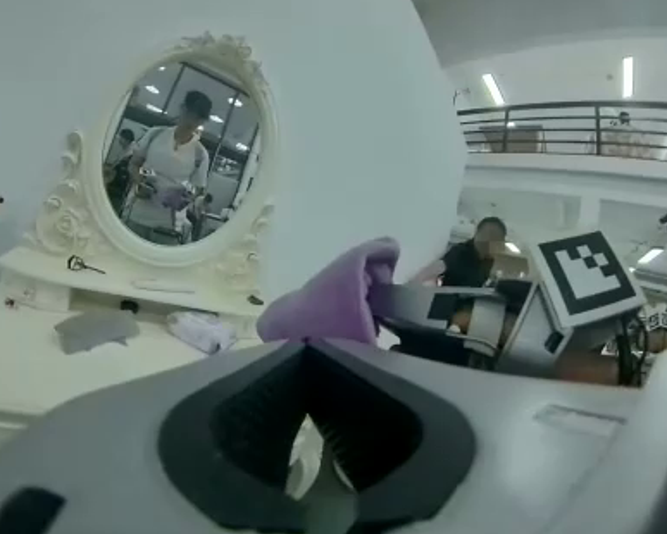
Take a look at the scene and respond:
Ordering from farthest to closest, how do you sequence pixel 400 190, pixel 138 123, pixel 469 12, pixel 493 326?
pixel 469 12, pixel 400 190, pixel 138 123, pixel 493 326

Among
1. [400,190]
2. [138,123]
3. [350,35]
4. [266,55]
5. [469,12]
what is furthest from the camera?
[469,12]

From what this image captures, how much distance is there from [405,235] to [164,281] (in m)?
1.195

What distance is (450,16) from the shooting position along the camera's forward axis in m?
3.133

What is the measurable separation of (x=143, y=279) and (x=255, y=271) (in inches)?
14.02

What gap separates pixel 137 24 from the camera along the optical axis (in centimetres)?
37.1

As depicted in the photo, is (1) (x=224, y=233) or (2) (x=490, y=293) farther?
(1) (x=224, y=233)

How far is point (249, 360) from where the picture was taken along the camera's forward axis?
92 millimetres

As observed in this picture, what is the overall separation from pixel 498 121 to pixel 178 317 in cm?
471.9

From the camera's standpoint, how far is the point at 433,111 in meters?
1.353

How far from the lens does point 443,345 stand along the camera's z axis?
18.8cm

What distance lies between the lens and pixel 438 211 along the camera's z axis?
65.05 inches

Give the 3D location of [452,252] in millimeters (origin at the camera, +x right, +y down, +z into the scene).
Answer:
(911, -92, 1952)

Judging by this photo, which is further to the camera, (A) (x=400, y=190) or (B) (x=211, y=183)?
(A) (x=400, y=190)

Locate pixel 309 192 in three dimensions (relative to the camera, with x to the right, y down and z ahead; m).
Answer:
(-0.084, -0.269, 0.905)

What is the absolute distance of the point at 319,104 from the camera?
32.34 inches

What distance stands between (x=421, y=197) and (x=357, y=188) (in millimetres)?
566

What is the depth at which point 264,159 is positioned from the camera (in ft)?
2.483

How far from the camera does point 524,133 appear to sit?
3172 mm

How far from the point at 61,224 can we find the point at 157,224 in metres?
0.264

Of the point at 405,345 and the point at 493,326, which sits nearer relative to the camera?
the point at 493,326

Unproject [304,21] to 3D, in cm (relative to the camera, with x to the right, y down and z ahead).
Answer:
(-7.9, -86.2, 66.7)

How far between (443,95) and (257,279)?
159.5 centimetres
